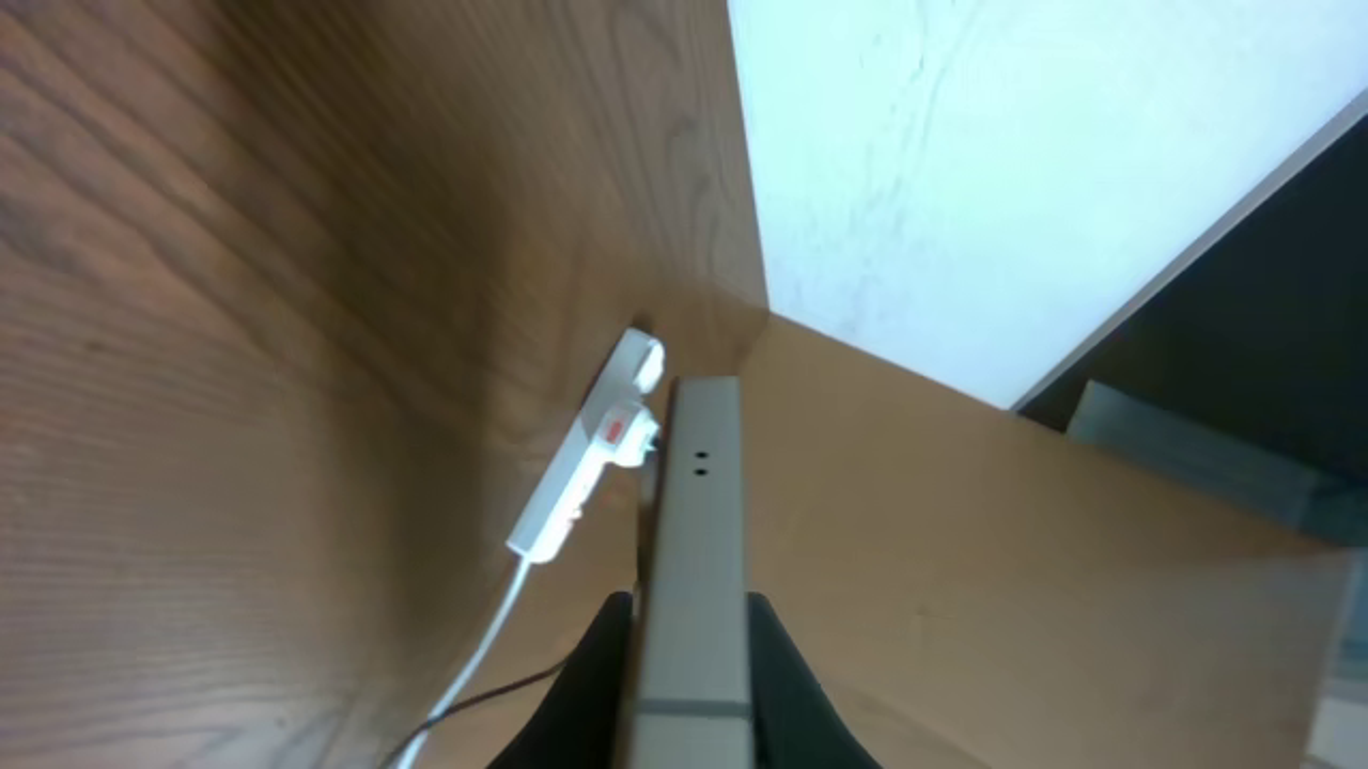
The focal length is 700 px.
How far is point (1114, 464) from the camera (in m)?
0.870
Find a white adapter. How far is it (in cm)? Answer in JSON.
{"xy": [614, 428], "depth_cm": 55.1}
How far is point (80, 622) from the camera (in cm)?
24.9
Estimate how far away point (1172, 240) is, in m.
0.491
